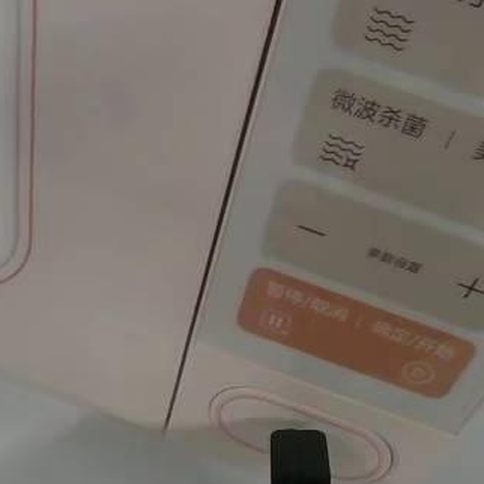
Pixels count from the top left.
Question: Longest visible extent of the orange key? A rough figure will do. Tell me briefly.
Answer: It comes to about 6cm.

